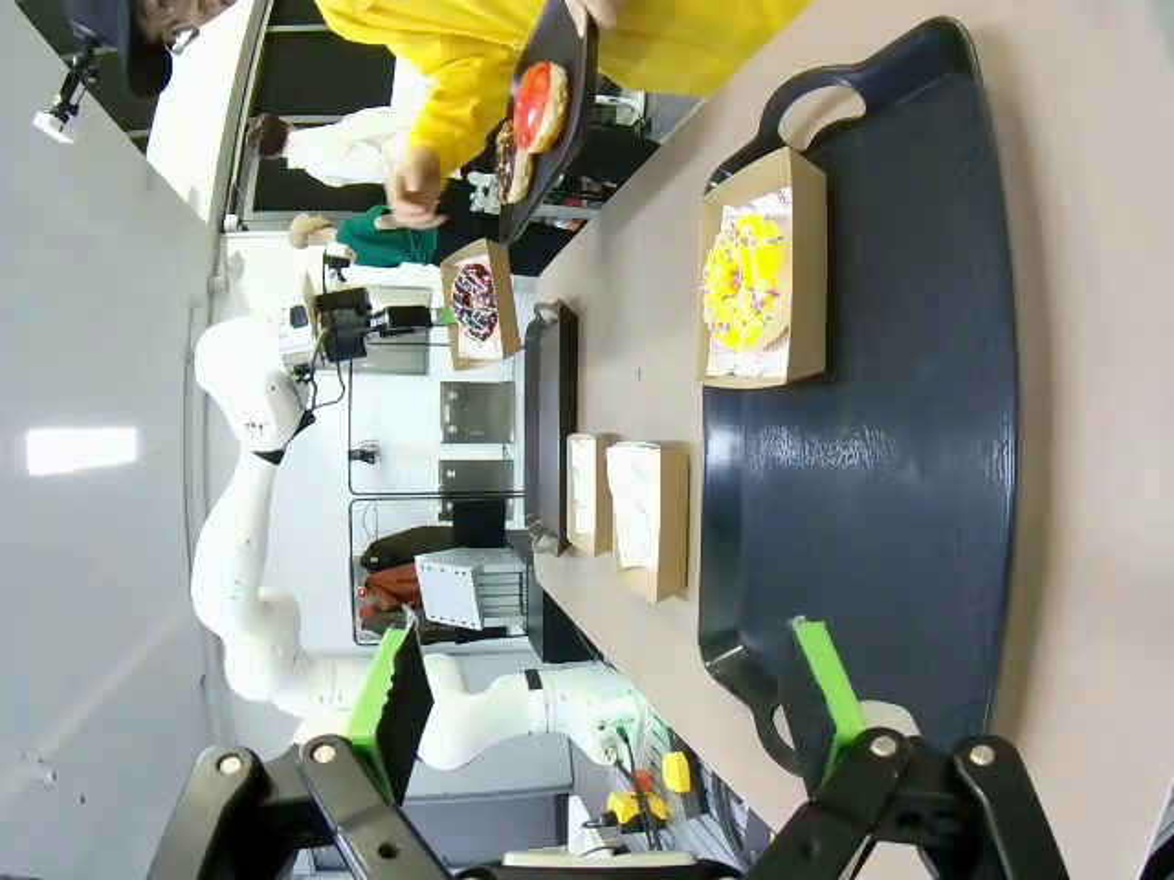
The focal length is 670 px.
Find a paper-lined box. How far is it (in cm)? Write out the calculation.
Location: (646, 472)
Endpoints: (647, 444), (647, 598)
Size in the image = 598 - 444 = 154 px
Real size ≈ 14.7 cm
Distance from the camera = focal length × real size / size in the image = 670 × 14.7 / 154 = 64.0 cm
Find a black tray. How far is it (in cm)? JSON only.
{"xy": [857, 514], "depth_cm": 35.8}
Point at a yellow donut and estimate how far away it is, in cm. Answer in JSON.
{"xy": [747, 264], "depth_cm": 40.8}
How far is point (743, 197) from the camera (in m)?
0.42
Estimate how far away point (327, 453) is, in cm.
424.1
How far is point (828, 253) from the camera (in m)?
0.38
